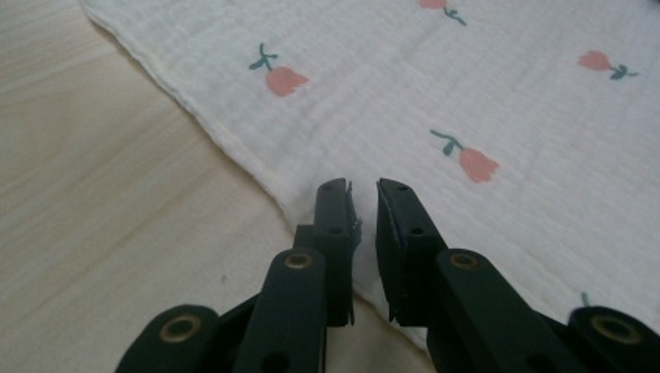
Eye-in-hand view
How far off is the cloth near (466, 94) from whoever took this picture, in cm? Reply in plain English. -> The distance from the camera to the cloth near (466, 94) is 15.6 cm.
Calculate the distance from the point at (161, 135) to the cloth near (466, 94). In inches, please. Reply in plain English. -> Measured point to point, the point at (161, 135) and the cloth near (466, 94) are 5.2 in apart.
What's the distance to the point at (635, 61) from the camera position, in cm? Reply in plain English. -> The z-distance from the camera to the point at (635, 61) is 18.0 cm.
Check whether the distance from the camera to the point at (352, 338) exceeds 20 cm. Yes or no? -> No.
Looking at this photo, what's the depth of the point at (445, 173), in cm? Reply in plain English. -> The distance from the camera to the point at (445, 173) is 12.4 cm.
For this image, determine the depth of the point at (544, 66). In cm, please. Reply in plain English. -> Measured from the camera, the point at (544, 66) is 17.1 cm away.
